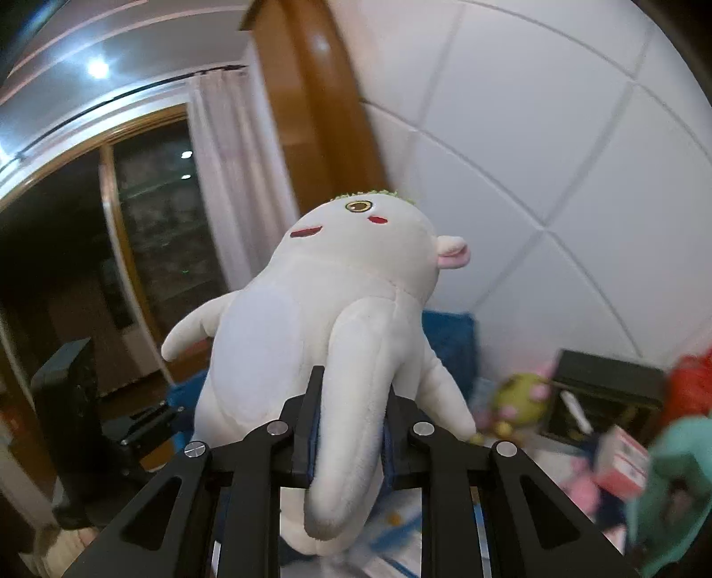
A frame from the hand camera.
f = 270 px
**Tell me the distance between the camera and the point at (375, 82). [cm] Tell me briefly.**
The point at (375, 82) is at a depth of 62.3cm.

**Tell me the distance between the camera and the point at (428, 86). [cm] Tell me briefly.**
The point at (428, 86) is at a depth of 51.3cm.

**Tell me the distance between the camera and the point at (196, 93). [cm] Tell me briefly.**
The point at (196, 93) is at a depth of 105.4cm.

